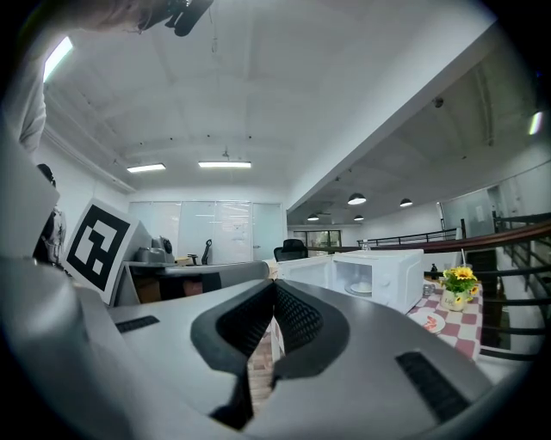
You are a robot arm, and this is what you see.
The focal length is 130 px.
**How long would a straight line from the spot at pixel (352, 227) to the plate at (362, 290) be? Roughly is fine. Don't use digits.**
Six hundred eighty-seven centimetres

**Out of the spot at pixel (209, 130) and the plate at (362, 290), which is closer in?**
The plate at (362, 290)

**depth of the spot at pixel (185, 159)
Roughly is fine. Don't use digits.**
Three hundred twenty centimetres

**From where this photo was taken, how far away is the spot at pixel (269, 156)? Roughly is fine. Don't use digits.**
Three hundred forty-seven centimetres

